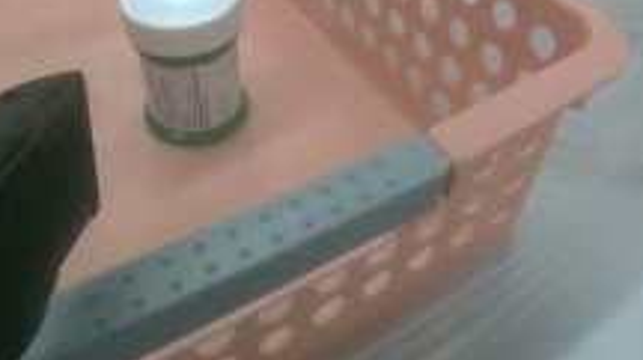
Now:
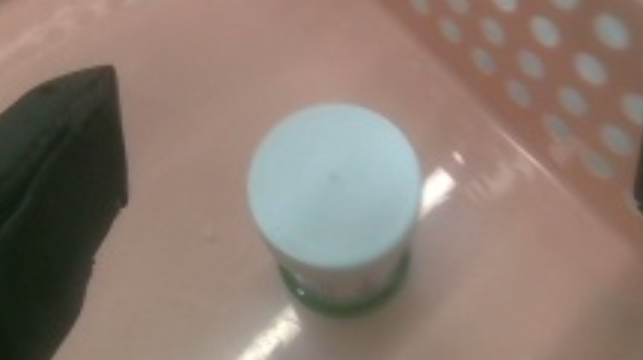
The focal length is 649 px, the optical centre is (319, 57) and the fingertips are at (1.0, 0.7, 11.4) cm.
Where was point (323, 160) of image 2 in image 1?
out of view
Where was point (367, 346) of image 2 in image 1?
[196, 163]
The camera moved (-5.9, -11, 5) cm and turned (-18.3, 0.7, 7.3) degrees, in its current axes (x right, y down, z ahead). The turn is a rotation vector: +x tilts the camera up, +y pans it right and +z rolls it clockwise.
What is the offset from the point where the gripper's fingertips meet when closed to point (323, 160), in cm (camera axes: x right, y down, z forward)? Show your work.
In image 1: out of view, so can't triangulate
Estimated depth ~ 15.1 cm
Right of the camera = (x - centre x) * depth / focal length = (323 - 319) * 15.1 / 649 = 0.1 cm
Down from the camera = (y - centre y) * depth / focal length = (160 - 57) * 15.1 / 649 = 2.4 cm
Offset = (right, down, depth) - fingertips = (0.1, 2.4, 15.1) - (1.0, 0.7, 11.4) = (-0.9, 1.7, 3.7) cm
Between the fingers? no
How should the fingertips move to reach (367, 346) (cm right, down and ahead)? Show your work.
In image 1: (196, 163)
Lens distortion: small
With the camera's turn undone = (196, 163) rotated by (18.3, -0.7, -7.3) degrees = (189, -30)
Disparity in y = -30 - 346 = -376 px
Pixels from centre = -30 - 57 = -87 px
Depth = (focal length * move down - pixels from centre * move ahead) / disparity = (649 * (-11) - (-87) * 5) / (-376) = (-7139 - (-435)) / (-376) = -6704 / (-376) = 17.8 cm
Right of the camera = (x - centre x) * depth / focal length = (367 - 319) * 17.8 / 649 = 1.3 cm
Down from the camera = (y - centre y) * depth / focal length = (346 - 57) * 17.8 / 649 = 7.9 cm
Offset = (right, down, depth) - fingertips = (1.3, 7.9, 17.8) - (1.0, 0.7, 11.4) = (0.3, 7.2, 6.4) cm
Between the fingers? no
